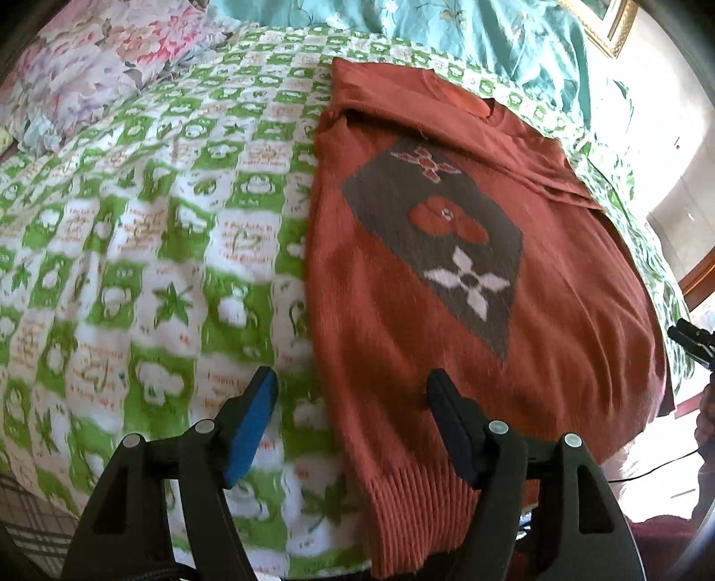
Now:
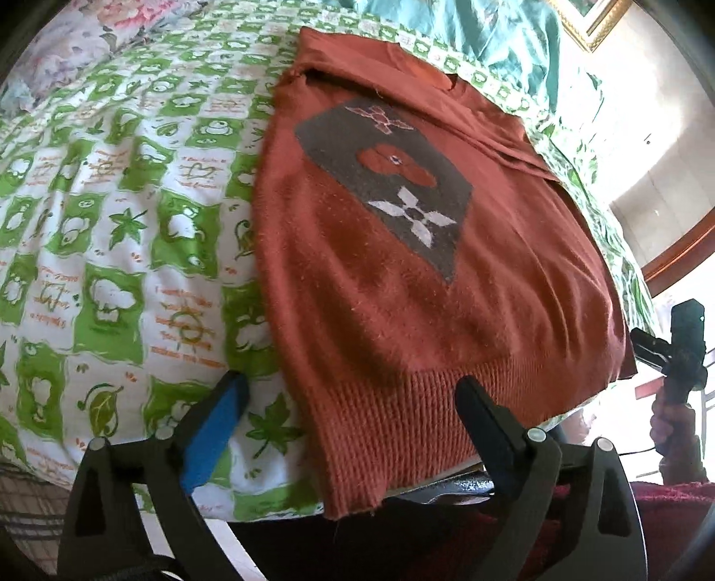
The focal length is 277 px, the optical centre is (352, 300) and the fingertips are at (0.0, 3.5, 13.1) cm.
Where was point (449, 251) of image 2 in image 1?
[504, 321]
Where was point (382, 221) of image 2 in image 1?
[438, 297]
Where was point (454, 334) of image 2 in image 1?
[505, 413]
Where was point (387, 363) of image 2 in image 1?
[442, 448]
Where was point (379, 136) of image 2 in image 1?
[428, 188]
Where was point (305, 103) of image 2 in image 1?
[349, 152]
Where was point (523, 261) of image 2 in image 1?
[572, 316]
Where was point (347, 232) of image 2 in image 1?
[404, 314]
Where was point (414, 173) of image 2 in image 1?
[466, 228]
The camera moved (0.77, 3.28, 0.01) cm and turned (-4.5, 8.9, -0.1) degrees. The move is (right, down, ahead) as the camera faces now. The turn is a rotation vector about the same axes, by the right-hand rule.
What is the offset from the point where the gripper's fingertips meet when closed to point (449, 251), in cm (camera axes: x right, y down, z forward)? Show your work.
Same point in image 1: (504, 321)
Lens distortion: too large to triangulate
Estimated depth ≈ 17.6 cm
Right of the camera ≈ 6.5 cm
Down from the camera ≈ -3.3 cm
Offset = (right, down, depth) - fingertips = (6.5, -3.3, 17.6) - (0.0, 3.5, 13.1) = (6.5, -6.8, 4.5) cm
Between the fingers? no
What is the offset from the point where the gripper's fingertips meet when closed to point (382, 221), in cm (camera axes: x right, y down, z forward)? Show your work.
Same point in image 1: (438, 297)
Lens distortion: small
With the camera's turn undone = (438, 297) rotated by (4.5, -8.9, 0.1) degrees = (393, 276)
Parallax in y = 276 - 221 = 55 px
Pixels from centre = 276 - 300 = -24 px
Depth = (focal length · move down - pixels from centre · move ahead) / parallax = (277 · 3.28 - (-24) · 0.01) / 55 = (908.56 - (-0.24)) / 55 = 908.8 / 55 = 16.5 cm
Right of the camera = (x - centre x) · depth / focal length = (382 - 352) · 16.5 / 277 = 1.8 cm
Down from the camera = (y - centre y) · depth / focal length = (221 - 300) · 16.5 / 277 = -4.7 cm
Offset = (right, down, depth) - fingertips = (1.8, -4.7, 16.5) - (0.0, 3.5, 13.1) = (1.8, -8.2, 3.4) cm
Between the fingers? no
